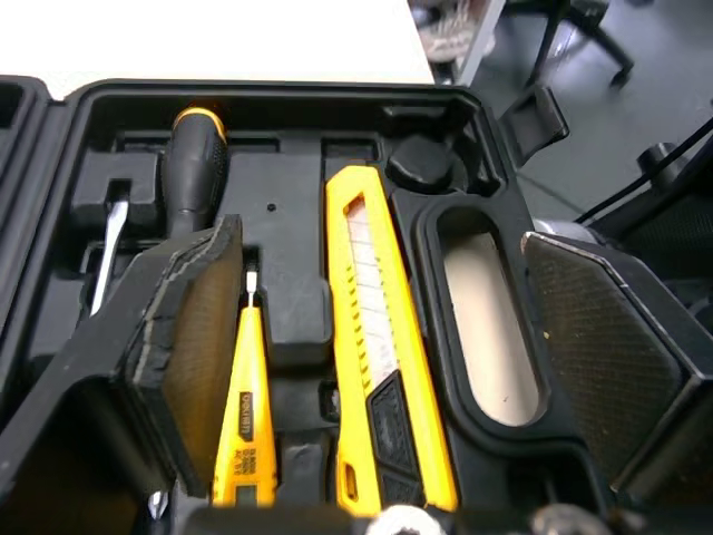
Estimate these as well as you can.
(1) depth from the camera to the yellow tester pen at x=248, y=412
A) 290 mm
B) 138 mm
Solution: B)
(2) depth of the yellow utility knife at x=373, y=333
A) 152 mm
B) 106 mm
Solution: A)
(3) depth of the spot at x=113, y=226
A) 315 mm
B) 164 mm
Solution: B)
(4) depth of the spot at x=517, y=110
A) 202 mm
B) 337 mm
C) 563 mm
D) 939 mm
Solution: A)
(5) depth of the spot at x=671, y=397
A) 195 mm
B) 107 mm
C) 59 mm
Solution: C)
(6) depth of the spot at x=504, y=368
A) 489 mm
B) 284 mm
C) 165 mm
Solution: C)
